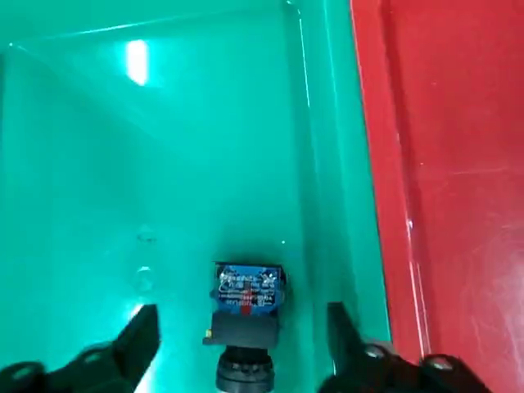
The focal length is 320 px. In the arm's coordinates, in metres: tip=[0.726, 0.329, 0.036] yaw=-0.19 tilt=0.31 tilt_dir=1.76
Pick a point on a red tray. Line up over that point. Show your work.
Red tray: at (440, 61)
Spot straight below the gripper: (245, 309)
Error right in the image ≈ 0.114 m
Error up in the image ≈ 0.139 m
Image right, in the arm's axes = (cos(yaw), sin(yaw)) = (cos(-0.19), sin(-0.19)) = (0.982, -0.189)
Image up, in the arm's axes = (-sin(yaw), cos(yaw)) = (0.189, 0.982)
Move = error right × image right + error up × image up = 0.114 × (0.982, -0.189) + 0.139 × (0.189, 0.982) = (0.138, 0.115) m
Target = tip + move = (0.726, 0.329) + (0.138, 0.115) = (0.864, 0.444) m
Distance to move = √(0.138² + 0.115²) = 0.180 m
Already lined up (within 0.02 m)? 0.180 ≥ 0.02, so no
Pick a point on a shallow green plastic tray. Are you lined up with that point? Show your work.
Shallow green plastic tray: at (182, 135)
Spot straight below the gripper: (245, 309)
Error right in the image ≈ -0.045 m
Error up in the image ≈ 0.101 m
Image right, in the arm's axes = (cos(yaw), sin(yaw)) = (cos(-0.19), sin(-0.19)) = (0.982, -0.189)
Image up, in the arm's axes = (-sin(yaw), cos(yaw)) = (0.189, 0.982)
Move = error right × image right + error up × image up = -0.045 × (0.982, -0.189) + 0.101 × (0.189, 0.982) = (-0.025, 0.108) m
Target = tip + move = (0.726, 0.329) + (-0.025, 0.108) = (0.701, 0.437) m
Distance to move = √((-0.025)² + 0.108²) = 0.111 m
Lined up (within 0.02 m)? 0.111 ≥ 0.02, so no
